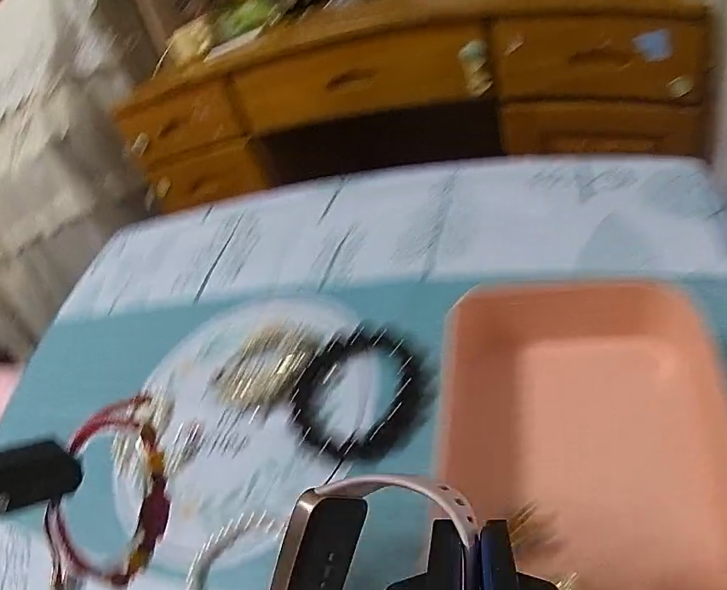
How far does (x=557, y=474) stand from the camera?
0.24 m

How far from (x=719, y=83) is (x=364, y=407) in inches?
28.21

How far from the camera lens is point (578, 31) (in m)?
0.71

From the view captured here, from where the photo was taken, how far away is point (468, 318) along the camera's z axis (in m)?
0.28

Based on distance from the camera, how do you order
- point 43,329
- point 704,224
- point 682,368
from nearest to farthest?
point 682,368
point 704,224
point 43,329

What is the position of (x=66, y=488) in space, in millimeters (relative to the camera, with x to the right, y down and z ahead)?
(-116, 64, 165)

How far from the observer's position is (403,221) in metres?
0.44

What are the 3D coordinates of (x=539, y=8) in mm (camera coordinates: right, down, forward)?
(244, -468, 705)

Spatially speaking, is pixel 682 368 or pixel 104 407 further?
pixel 104 407

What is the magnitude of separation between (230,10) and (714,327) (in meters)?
1.39

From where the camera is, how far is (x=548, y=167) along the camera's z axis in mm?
442

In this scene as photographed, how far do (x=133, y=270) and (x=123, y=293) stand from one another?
3.8 cm

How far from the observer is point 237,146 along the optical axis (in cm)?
108.1

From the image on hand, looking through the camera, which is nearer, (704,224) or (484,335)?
(484,335)

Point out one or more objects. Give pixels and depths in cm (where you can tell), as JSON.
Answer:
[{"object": "rose-gold watch", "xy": [319, 566]}, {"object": "peach tray", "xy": [596, 455], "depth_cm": 23.5}, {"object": "pearl bracelet", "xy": [225, 575]}]

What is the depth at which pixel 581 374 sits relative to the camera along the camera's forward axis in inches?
10.76

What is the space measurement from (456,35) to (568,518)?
786mm

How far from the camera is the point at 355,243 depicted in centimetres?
43.7
